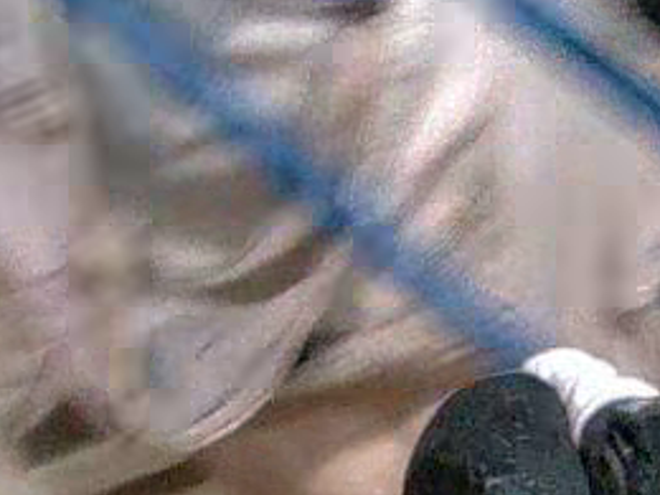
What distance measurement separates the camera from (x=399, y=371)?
0.653 metres

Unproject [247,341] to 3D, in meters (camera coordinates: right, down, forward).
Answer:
(-0.043, 0.050, 0.547)

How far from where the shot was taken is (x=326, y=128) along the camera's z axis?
1.683ft

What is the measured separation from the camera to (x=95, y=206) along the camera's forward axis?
527mm

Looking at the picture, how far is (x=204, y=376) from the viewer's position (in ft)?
1.777

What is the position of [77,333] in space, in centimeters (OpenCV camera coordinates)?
(-12.7, 4.5, 54.3)

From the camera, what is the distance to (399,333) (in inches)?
24.51

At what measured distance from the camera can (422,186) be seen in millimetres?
531

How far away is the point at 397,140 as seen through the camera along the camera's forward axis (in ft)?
1.639

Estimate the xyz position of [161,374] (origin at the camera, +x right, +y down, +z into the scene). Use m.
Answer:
(-0.086, 0.066, 0.539)

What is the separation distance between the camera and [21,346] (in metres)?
0.611

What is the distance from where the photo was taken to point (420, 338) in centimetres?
63.4
